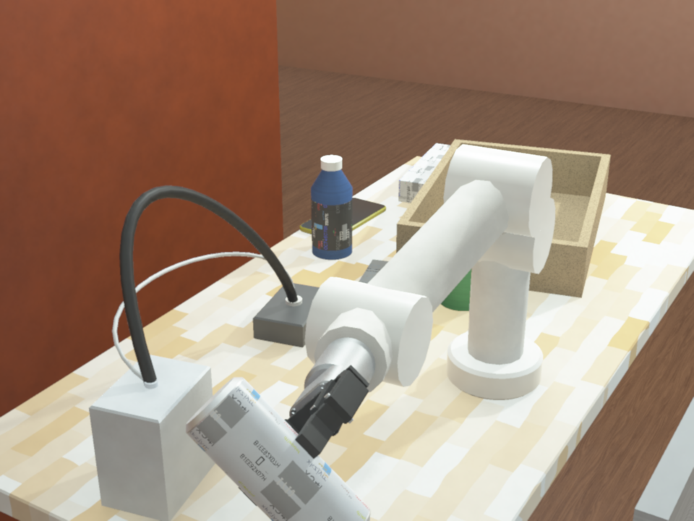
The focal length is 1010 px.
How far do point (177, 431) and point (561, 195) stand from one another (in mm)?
948

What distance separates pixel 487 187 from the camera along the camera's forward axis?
1013 mm

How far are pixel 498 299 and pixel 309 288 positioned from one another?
302mm

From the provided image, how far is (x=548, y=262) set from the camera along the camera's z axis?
1356 millimetres

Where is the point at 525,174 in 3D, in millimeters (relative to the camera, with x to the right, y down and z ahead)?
(178, -86, 1007)

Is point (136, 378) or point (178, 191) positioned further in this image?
point (178, 191)

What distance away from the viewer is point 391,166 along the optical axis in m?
4.121

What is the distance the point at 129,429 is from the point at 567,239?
0.832m

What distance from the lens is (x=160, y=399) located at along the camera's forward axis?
932 millimetres

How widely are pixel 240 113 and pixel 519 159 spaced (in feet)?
3.194

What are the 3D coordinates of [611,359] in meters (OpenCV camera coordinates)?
(0.320, 0.119, 1.219)

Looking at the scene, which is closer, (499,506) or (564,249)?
(499,506)

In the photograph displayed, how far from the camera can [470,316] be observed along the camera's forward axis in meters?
1.142

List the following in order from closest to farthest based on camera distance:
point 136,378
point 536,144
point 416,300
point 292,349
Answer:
1. point 416,300
2. point 136,378
3. point 292,349
4. point 536,144

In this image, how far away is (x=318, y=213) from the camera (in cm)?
144.5

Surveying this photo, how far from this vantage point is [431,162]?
1731 millimetres

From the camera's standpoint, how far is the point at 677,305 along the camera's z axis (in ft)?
9.938

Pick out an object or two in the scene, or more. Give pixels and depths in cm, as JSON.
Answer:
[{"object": "bottle", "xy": [331, 211], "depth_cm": 143.7}]
